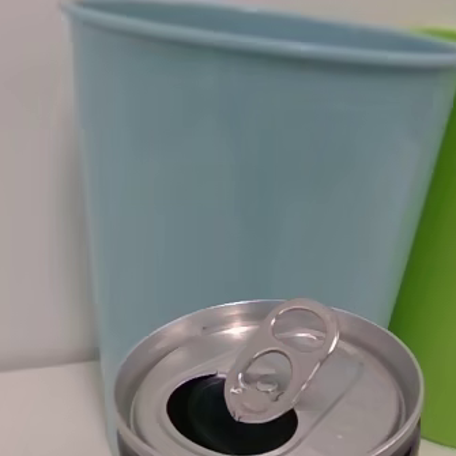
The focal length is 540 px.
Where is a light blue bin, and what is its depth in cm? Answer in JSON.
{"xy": [198, 157], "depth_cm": 17.6}
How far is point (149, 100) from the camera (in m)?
0.171
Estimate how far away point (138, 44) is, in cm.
16.3
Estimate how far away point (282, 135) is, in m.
0.169
